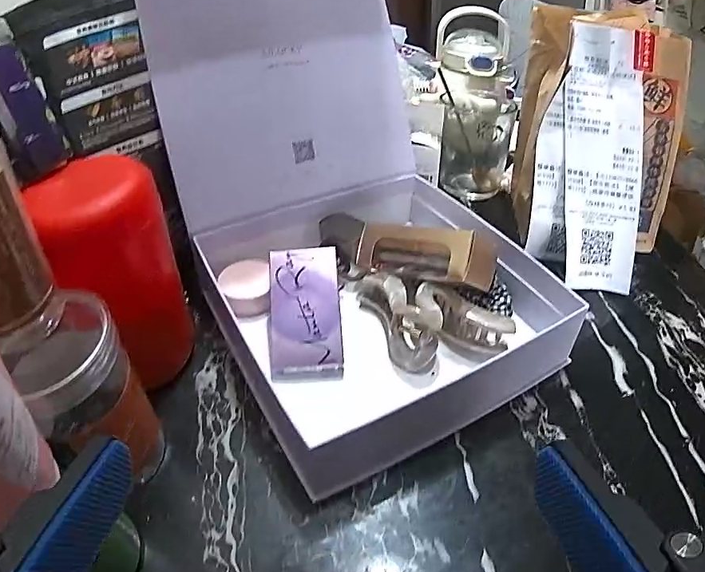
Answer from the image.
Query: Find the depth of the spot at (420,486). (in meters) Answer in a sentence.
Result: The distance from the camera to the spot at (420,486) is 0.28 m.
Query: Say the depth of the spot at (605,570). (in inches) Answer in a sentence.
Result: Relative to the camera, the spot at (605,570) sits at a depth of 3 in.
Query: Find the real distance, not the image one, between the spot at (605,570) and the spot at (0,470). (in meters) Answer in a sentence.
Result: The real-world distance between the spot at (605,570) and the spot at (0,470) is approximately 0.19 m.
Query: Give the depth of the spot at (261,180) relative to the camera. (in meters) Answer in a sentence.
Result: The distance from the camera to the spot at (261,180) is 0.39 m.
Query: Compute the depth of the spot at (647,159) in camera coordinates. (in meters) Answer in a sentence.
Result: The spot at (647,159) sits 0.40 m from the camera.
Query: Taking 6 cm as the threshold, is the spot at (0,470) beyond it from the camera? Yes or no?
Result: yes
